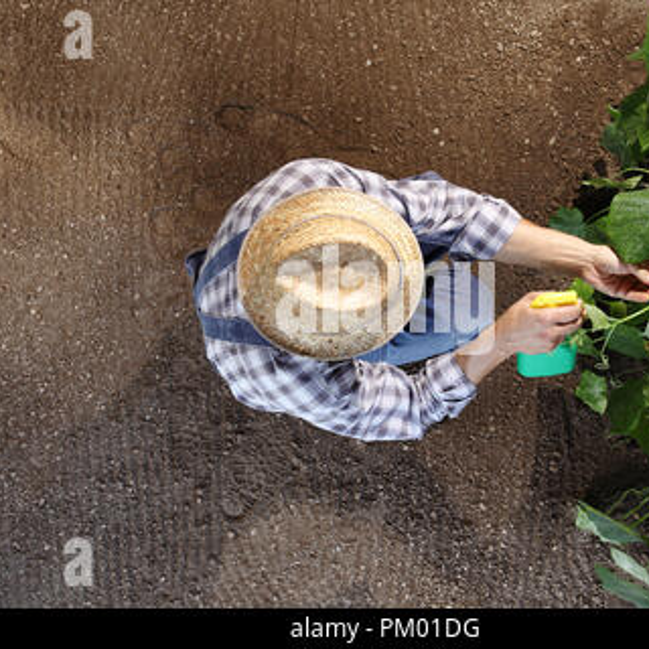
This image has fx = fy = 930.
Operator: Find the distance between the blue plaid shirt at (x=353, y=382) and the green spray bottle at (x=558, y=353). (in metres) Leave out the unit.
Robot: 0.57
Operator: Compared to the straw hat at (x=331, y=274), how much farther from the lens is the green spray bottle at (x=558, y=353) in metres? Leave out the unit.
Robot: 0.64
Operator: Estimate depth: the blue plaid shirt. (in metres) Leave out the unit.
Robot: 1.78
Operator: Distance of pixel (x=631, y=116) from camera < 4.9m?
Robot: yes
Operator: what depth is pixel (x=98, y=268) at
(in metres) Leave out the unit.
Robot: 2.52
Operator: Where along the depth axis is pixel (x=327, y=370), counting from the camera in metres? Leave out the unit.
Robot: 1.73
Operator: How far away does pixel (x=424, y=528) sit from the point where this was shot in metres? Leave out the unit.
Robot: 2.52
